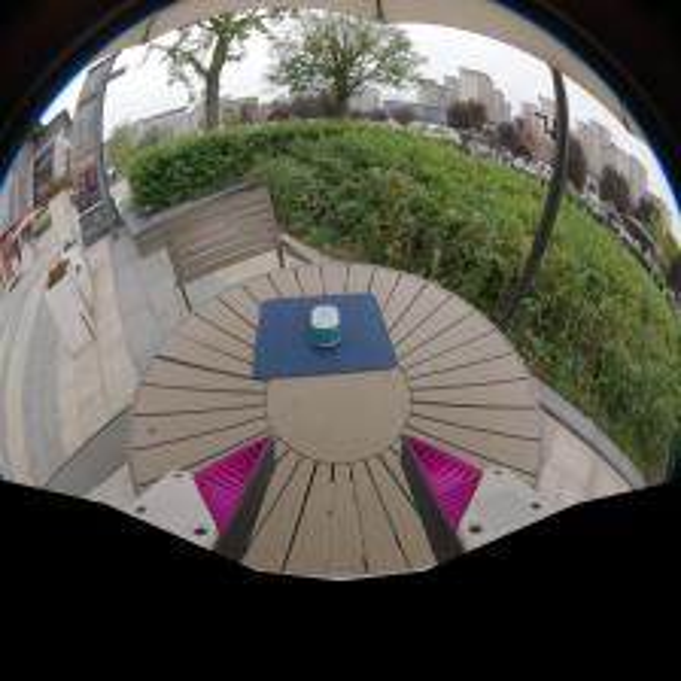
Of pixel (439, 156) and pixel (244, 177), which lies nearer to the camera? When pixel (439, 156) and pixel (244, 177) are compared by distance to the camera, the closer is pixel (439, 156).
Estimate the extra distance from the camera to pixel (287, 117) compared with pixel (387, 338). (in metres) The range offset of pixel (287, 117) beyond pixel (387, 338) is 2.97m.
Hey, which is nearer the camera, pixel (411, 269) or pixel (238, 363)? Comparing how far pixel (411, 269) and pixel (238, 363) are from the camera, the nearer is pixel (238, 363).
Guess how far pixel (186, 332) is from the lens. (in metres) In this image, the depth of pixel (186, 332) is roughly 0.51m.
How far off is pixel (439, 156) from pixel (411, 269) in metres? The segment joining pixel (411, 269) and pixel (439, 156) has a length of 1.51m.
